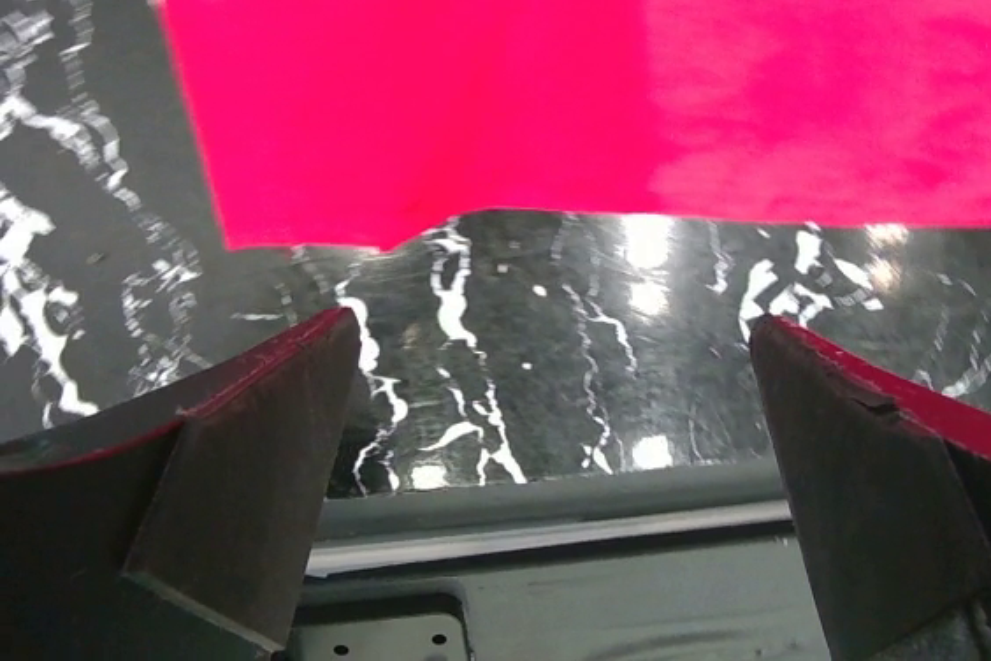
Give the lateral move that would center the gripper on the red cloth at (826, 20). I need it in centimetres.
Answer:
right 8.0 cm
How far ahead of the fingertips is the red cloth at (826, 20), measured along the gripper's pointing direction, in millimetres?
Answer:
about 104 mm
